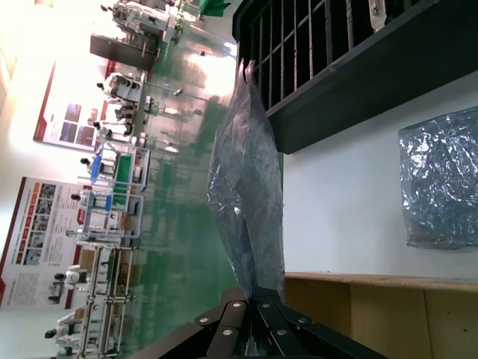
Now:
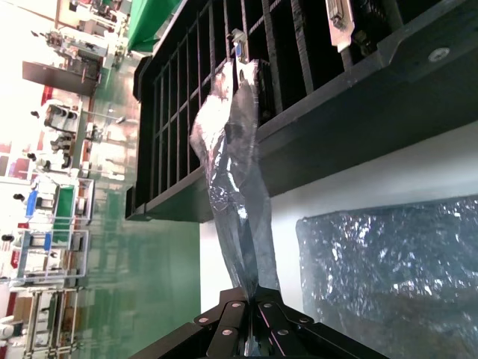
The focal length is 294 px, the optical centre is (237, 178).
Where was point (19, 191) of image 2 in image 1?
[86, 155]
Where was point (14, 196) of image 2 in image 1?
[81, 160]
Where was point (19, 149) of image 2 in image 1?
[85, 118]
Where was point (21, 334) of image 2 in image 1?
[85, 281]
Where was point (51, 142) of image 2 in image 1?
[116, 111]
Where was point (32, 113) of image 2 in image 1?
[98, 85]
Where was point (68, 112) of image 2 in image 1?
[132, 82]
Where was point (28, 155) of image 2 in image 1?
[94, 123]
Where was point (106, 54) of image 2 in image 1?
[166, 27]
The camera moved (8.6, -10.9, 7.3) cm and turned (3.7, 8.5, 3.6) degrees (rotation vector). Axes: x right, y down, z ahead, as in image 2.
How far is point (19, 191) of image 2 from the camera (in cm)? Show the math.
Match in image 1: (86, 155)
Lens distortion: small
Without the rotation = (86, 155) rotated by (-3.7, -8.5, -3.6) degrees = (26, 185)
Shift in x = 26 − 19 = 7 px, too small to triangulate
Depth by eye ≈ 617.6 cm
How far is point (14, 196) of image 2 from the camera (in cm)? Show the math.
Match in image 1: (81, 160)
Lens distortion: small
Without the rotation = (81, 160) rotated by (-3.7, -8.5, -3.6) degrees = (20, 190)
Shift in x = 20 − 14 = 6 px, too small to triangulate
Depth by eye ≈ 568.6 cm
